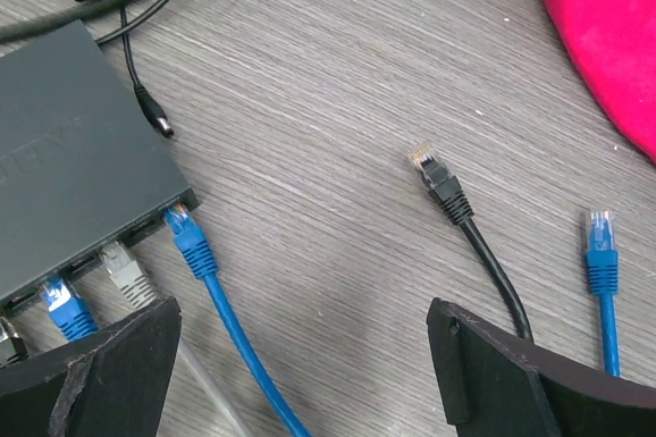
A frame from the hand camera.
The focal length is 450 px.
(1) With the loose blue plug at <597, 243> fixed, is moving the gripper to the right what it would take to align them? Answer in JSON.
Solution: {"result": true}
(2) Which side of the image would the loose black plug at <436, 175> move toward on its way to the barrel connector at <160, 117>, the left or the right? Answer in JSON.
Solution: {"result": "left"}
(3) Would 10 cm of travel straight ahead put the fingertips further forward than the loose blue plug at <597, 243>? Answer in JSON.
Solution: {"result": true}
